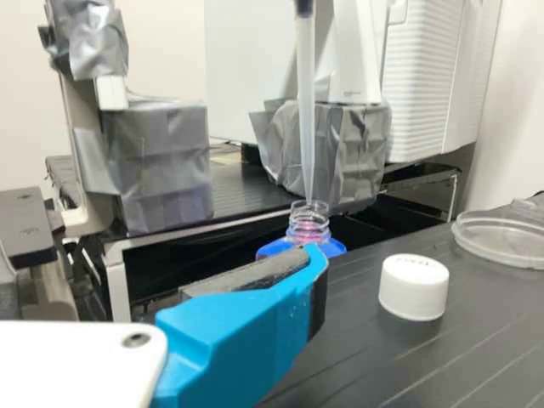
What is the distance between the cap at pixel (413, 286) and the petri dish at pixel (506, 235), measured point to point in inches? about 7.6 in
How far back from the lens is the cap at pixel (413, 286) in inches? about 8.6 in
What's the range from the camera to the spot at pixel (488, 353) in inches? about 7.8 in
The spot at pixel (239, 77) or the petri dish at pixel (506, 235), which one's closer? the petri dish at pixel (506, 235)
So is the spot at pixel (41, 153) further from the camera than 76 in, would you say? no
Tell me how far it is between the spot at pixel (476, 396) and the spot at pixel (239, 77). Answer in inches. about 22.2 in
